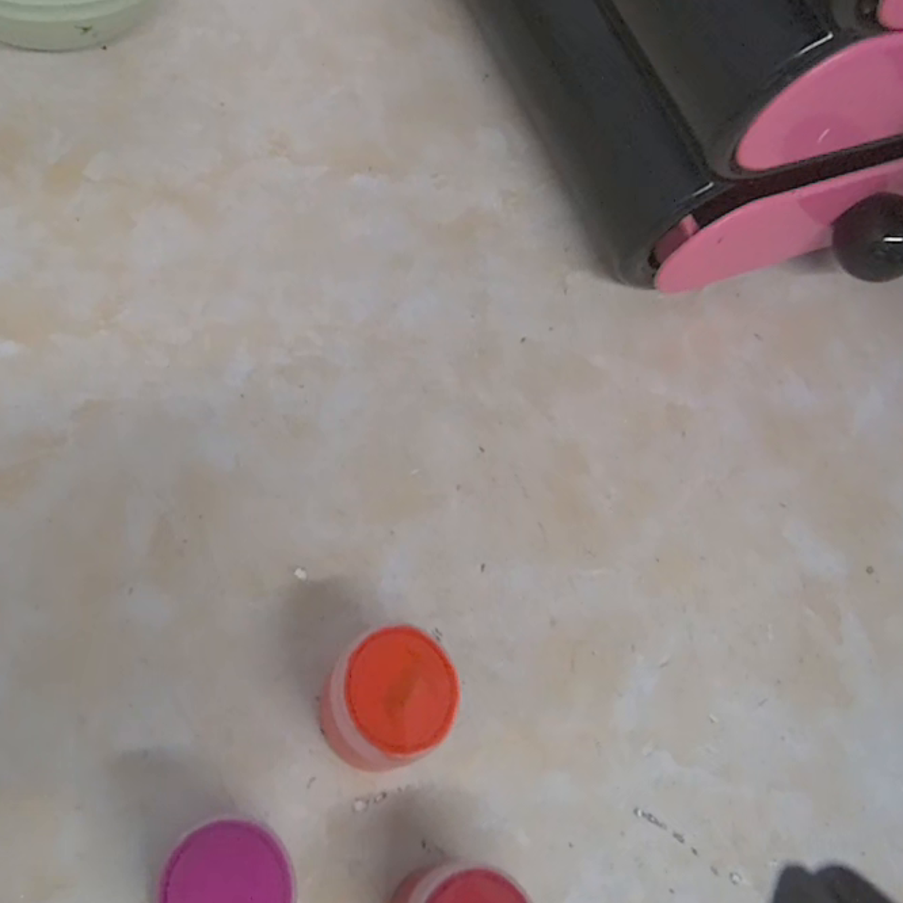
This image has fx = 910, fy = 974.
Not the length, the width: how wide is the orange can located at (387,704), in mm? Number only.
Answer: 37
